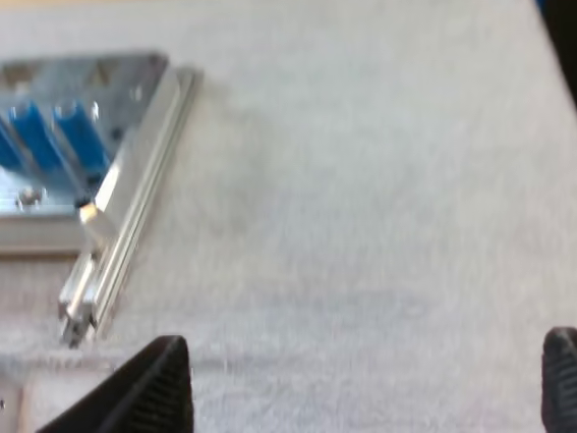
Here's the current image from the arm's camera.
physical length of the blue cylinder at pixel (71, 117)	5.2 centimeters.
